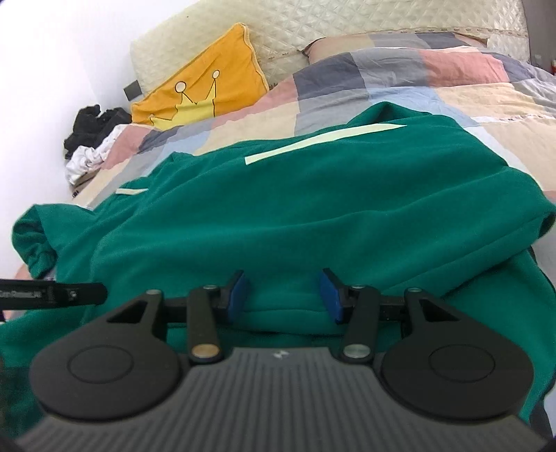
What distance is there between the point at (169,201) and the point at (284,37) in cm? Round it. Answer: 88
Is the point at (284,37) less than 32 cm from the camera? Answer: Nope
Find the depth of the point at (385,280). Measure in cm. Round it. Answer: 12
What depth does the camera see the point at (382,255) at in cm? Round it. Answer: 13
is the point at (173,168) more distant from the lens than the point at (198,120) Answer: Nope
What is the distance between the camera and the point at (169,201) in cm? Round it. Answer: 23
